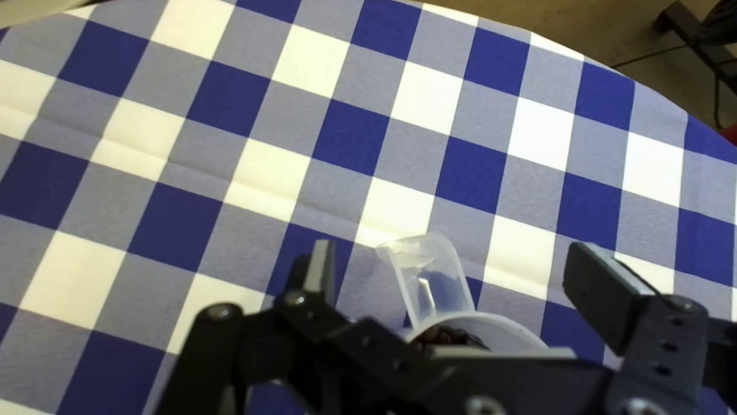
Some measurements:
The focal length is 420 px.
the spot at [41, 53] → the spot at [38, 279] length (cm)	14
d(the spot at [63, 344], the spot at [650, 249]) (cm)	35
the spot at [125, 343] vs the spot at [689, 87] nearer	spot at [125, 343]
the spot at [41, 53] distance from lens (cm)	27
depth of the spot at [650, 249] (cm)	27
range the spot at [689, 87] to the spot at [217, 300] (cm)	147
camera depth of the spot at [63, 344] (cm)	23
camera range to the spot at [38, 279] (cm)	23
